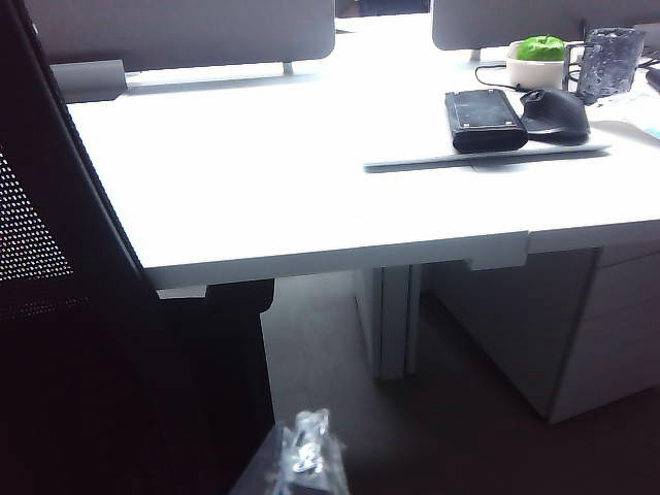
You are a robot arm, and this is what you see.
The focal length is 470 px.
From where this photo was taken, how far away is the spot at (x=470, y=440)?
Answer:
120.8 cm.
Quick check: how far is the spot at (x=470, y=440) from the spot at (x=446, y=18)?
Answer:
103.1 cm.
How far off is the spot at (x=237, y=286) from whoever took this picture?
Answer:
50.6 cm.
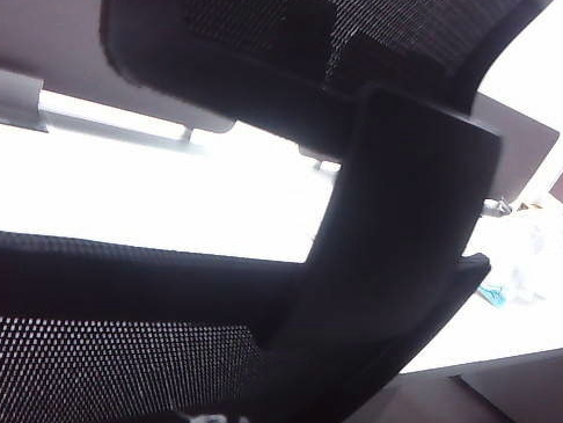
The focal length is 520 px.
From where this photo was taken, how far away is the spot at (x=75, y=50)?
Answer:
98.9 cm.
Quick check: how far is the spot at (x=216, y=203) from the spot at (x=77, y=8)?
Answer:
42.3 cm.
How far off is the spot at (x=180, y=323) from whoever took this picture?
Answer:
26.8 cm.
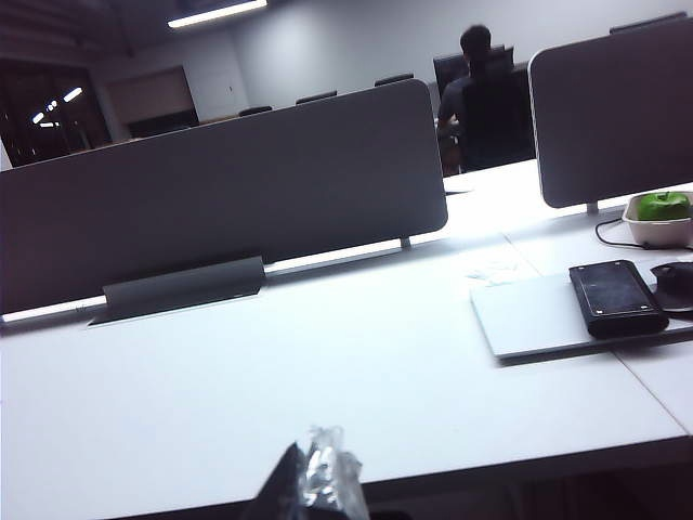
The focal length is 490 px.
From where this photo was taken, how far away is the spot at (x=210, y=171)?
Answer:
112.8 cm.
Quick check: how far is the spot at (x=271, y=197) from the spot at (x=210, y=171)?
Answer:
14.7 cm.
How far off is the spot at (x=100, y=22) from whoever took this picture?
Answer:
479.3 cm.
